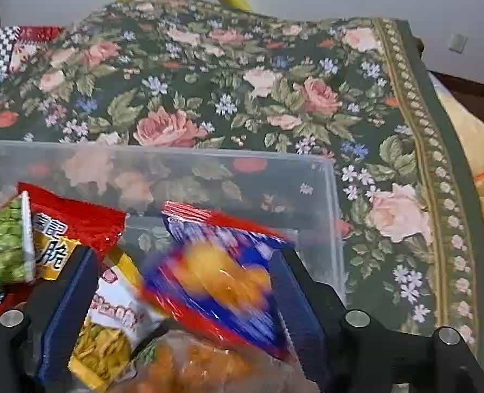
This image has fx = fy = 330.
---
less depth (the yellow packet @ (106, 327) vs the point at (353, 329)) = point at (353, 329)
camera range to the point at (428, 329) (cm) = 18.6
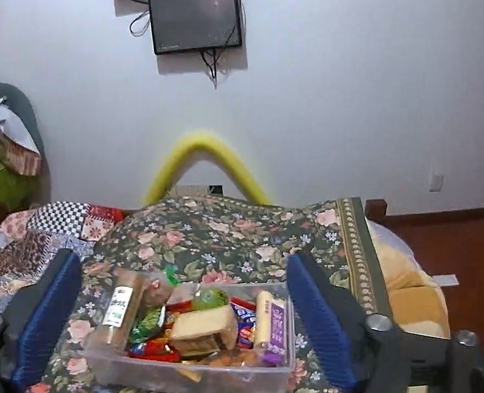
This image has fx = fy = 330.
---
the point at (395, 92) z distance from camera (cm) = 141.1
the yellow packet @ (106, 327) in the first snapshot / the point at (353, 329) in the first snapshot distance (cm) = 14.0
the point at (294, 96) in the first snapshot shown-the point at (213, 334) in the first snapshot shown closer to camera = point at (213, 334) in the first snapshot shown
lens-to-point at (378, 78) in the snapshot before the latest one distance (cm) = 36.0
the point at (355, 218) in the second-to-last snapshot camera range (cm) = 24.6
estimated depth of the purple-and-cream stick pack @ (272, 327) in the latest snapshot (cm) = 38.2
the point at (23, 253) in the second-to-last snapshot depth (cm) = 14.2
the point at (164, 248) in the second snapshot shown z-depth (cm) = 63.4
